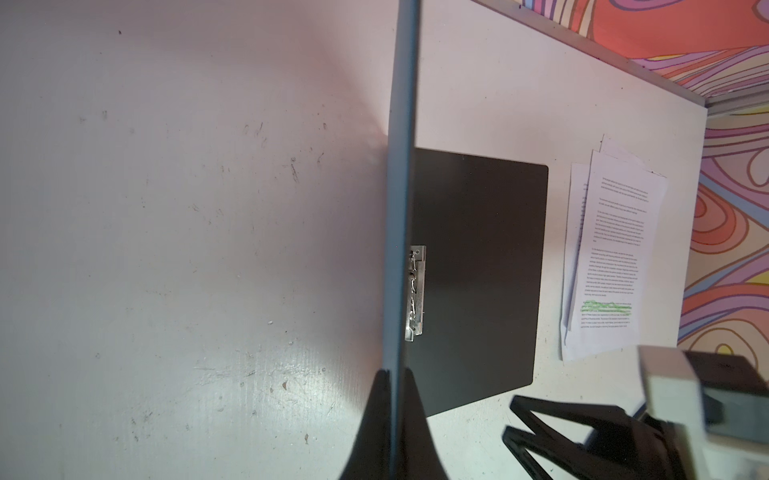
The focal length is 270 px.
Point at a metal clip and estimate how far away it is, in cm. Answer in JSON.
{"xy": [417, 262], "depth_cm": 30.9}
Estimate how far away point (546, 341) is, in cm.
41.4
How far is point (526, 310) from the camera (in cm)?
39.0
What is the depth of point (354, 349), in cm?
29.2
